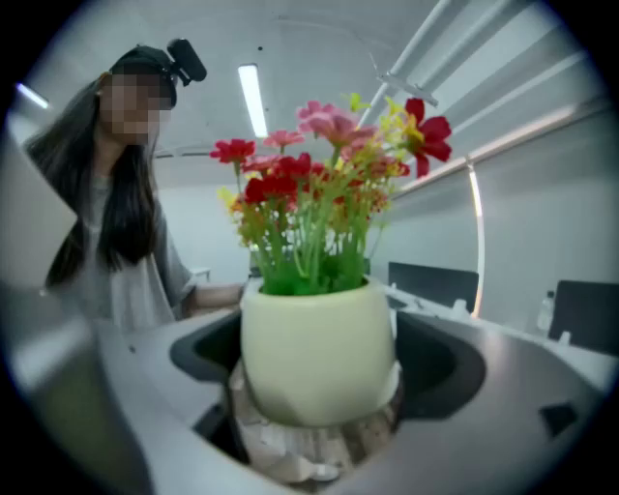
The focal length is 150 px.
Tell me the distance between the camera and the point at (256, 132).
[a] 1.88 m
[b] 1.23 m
a
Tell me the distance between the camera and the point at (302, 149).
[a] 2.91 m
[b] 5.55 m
a
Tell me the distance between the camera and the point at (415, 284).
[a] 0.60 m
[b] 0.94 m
b
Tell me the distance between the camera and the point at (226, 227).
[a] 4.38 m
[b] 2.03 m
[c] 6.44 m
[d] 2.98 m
d
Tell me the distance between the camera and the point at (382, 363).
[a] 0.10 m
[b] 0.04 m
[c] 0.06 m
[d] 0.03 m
c
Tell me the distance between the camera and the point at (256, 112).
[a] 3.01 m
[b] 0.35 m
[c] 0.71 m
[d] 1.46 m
d
